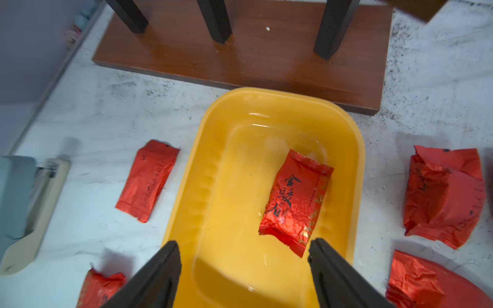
- how to center the jaws on the plain yellow storage box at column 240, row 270? left or right, up or down, how much
- Left 0.5 centimeters, then down 12.3 centimeters
- Is the red foil pouch at column 445, row 195 still farther away than 15 centimeters along the line the tool tip is pointing?
- No
- fingertips to the plain yellow storage box, forward component along the gripper's axis only?
- 6.2 centimeters
- The red foil pouch at column 445, row 195 right of the gripper?
- Yes
